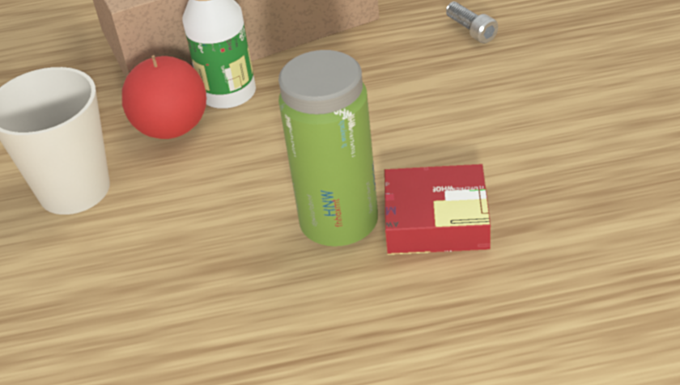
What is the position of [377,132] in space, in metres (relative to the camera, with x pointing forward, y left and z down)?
(0.842, -0.032, -0.052)

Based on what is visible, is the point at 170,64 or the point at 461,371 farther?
the point at 170,64

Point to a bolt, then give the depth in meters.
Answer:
(473,22), 0.912 meters

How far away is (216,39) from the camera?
0.836 meters

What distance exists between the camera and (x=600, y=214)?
74.7 cm

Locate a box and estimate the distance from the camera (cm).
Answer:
(436, 209), 72.8 cm

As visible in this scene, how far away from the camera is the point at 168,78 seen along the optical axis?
81.9 centimetres

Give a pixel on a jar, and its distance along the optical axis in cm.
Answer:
(329, 146), 67.2 cm

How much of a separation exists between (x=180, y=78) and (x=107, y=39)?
19.1 centimetres

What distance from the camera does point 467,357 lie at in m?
0.661

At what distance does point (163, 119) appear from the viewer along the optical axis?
2.692 feet

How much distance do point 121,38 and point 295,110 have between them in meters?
0.268

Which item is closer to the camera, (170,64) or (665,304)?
(665,304)

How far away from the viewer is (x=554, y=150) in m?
0.804

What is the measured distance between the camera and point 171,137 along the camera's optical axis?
842mm

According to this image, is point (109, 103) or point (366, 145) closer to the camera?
point (366, 145)

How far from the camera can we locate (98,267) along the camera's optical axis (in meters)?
0.755

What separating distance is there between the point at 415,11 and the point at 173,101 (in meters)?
0.283

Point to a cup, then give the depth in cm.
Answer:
(60,150), 74.7 cm

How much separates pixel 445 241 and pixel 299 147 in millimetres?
133

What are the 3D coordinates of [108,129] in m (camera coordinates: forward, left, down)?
(0.880, 0.208, -0.057)
